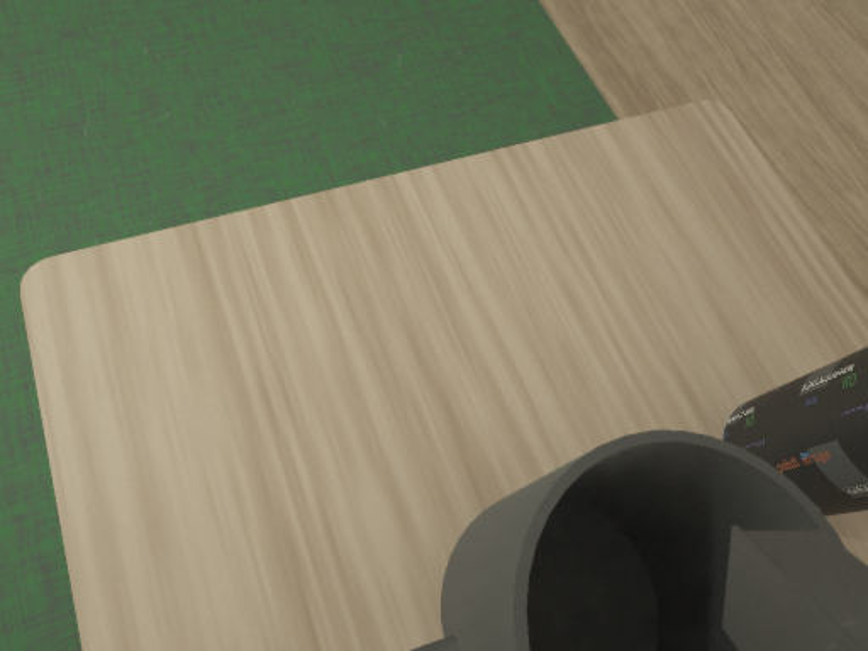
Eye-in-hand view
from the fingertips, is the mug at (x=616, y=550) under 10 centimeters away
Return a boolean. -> False
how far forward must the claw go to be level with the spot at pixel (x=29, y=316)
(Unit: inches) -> Roughly 6.4 inches.
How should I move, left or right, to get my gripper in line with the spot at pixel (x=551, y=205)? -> Easy: right.
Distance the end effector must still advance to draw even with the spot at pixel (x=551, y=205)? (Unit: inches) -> Still 9.0 inches.
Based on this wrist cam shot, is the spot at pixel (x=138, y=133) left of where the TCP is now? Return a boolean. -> True
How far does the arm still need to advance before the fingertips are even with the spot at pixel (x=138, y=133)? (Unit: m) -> That'd be 0.220 meters.
